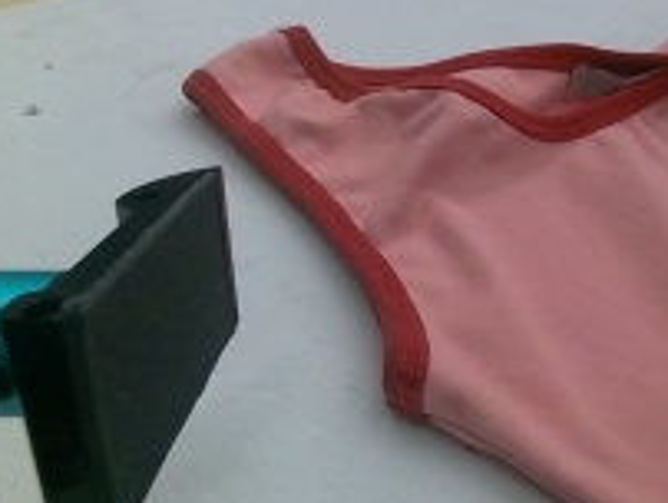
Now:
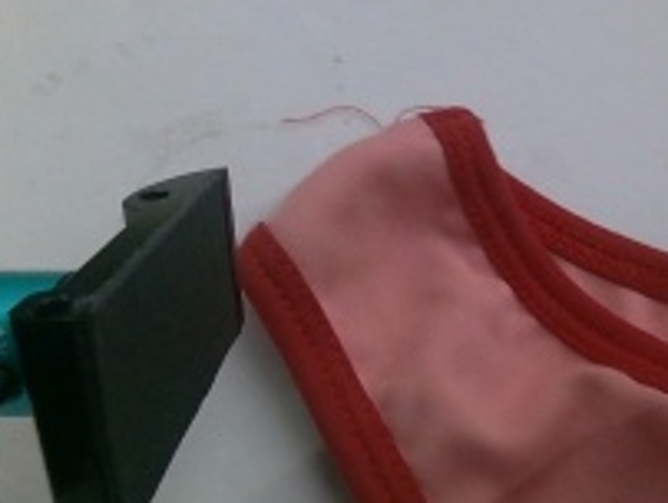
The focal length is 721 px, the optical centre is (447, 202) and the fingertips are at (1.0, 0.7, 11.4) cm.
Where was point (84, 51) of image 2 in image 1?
[99, 47]
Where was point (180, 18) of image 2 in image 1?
[151, 32]
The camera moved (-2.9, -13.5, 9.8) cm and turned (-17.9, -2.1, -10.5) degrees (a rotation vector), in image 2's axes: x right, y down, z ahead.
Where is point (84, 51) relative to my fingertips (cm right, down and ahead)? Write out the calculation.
Same point in image 1: (99, 47)
Lens distortion: small
Corrected for the turn = (99, 47) rotated by (17.9, 2.1, 10.5) degrees = (144, -279)
Disparity in y = -279 - 51 = -330 px
Pixels from centre = -279 - 202 = -481 px
Depth = (focal length * move down - pixels from centre * move ahead) / disparity = (721 * (-13.5) - (-481) * 9.8) / (-330) = (-9733.5 - (-4713.8)) / (-330) = -5019.7 / (-330) = 15.2 cm
Right of the camera = (x - centre x) * depth / focal length = (84 - 447) * 15.2 / 721 = -7.7 cm
Down from the camera = (y - centre y) * depth / focal length = (51 - 202) * 15.2 / 721 = -3.2 cm
Offset = (right, down, depth) - fingertips = (-7.7, -3.2, 15.2) - (1.0, 0.7, 11.4) = (-8.7, -3.9, 3.8) cm
Between the fingers? no
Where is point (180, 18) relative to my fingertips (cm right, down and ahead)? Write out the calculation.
Same point in image 1: (151, 32)
Lens distortion: small
Corrected for the turn = (151, 32) rotated by (17.9, 2.1, 10.5) degrees = (203, -288)
Disparity in y = -288 - 18 = -306 px
Pixels from centre = -288 - 202 = -490 px
Depth = (focal length * move down - pixels from centre * move ahead) / disparity = (721 * (-13.5) - (-490) * 9.8) / (-306) = (-9733.5 - (-4802)) / (-306) = -4931.5 / (-306) = 16.1 cm
Right of the camera = (x - centre x) * depth / focal length = (180 - 447) * 16.1 / 721 = -6.0 cm
Down from the camera = (y - centre y) * depth / focal length = (18 - 202) * 16.1 / 721 = -4.1 cm
Offset = (right, down, depth) - fingertips = (-6.0, -4.1, 16.1) - (1.0, 0.7, 11.4) = (-7.0, -4.8, 4.7) cm
Between the fingers? no
